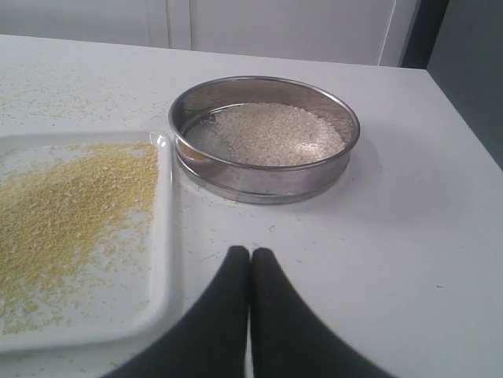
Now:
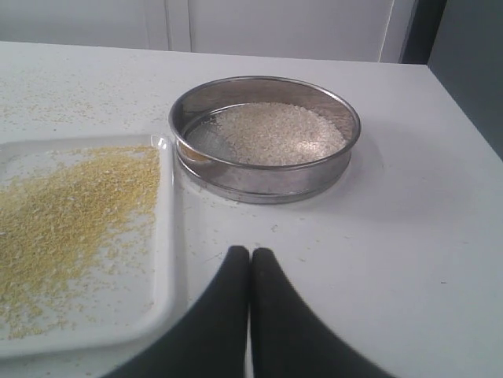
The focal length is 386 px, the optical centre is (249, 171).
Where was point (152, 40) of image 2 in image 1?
[153, 37]
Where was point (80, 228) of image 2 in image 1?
[77, 224]
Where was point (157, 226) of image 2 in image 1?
[155, 224]
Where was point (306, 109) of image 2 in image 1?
[306, 111]
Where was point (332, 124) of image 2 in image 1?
[331, 126]
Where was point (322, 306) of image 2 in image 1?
[318, 308]
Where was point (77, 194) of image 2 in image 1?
[74, 190]
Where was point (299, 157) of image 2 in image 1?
[298, 159]
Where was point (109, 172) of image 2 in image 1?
[107, 168]
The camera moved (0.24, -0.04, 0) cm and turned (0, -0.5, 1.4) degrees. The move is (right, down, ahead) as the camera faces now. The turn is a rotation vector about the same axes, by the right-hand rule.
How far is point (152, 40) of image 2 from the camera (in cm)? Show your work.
Match in image 1: (153, 37)
Lens distortion: small
Without the rotation = (153, 37) rotated by (0, 0.5, -1.4) degrees = (153, 40)
Shift in x = 153 − 152 = 1 px, too small to triangulate
Depth ≈ 90.9 cm
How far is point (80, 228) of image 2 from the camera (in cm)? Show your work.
Match in image 1: (77, 224)
Lens distortion: small
Without the rotation = (77, 224) rotated by (0, 0.5, -1.4) degrees = (82, 228)
Shift in x = 82 − 80 = 2 px, too small to triangulate
Depth ≈ 34.3 cm
